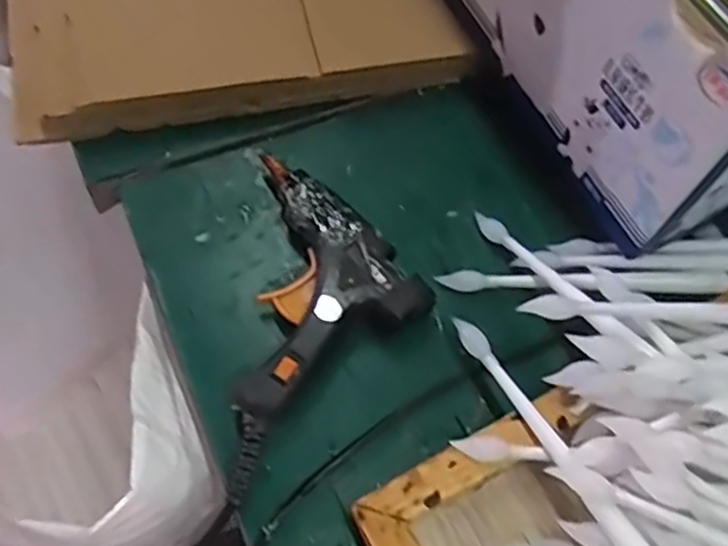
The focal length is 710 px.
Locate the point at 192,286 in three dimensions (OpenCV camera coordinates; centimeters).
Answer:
(-9.1, 0.7, 38.3)

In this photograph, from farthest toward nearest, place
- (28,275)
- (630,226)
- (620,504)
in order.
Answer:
(28,275), (630,226), (620,504)

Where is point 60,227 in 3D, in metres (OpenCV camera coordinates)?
(-0.231, -0.035, 0.550)

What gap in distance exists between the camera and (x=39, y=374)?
0.60 m

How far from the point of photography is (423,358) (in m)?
0.36

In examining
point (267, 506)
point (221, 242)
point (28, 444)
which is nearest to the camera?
point (267, 506)

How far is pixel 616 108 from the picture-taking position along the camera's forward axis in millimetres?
327

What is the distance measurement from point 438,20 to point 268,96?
0.13 m

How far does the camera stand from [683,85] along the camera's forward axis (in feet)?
0.92

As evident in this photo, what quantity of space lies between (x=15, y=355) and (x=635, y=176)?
19.67 inches

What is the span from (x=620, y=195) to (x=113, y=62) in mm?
320

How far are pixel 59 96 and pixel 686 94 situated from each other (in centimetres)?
36.3

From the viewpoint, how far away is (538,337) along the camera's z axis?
1.164 ft

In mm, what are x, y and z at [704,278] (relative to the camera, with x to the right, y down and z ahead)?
(172, 3, 357)

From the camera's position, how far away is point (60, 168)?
0.51 metres

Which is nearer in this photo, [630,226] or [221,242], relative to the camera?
[630,226]

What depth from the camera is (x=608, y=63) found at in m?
0.32

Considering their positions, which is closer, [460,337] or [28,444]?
[460,337]

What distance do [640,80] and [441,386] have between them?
0.17 metres

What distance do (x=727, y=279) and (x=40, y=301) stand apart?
497mm

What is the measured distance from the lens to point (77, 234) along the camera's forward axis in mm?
559

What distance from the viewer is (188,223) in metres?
0.39

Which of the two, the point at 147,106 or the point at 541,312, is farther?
the point at 147,106
